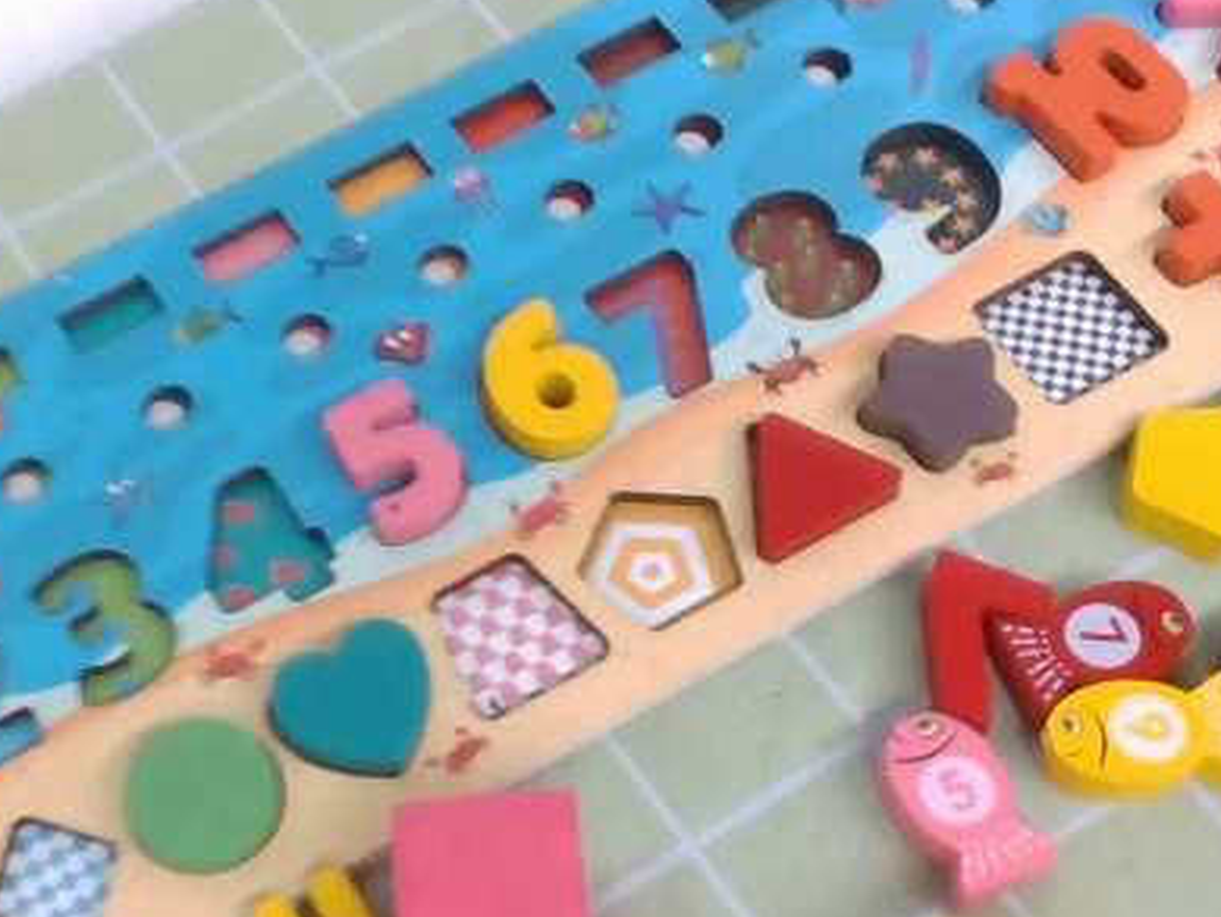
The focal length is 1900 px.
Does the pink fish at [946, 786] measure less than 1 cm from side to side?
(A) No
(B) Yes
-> (A) No
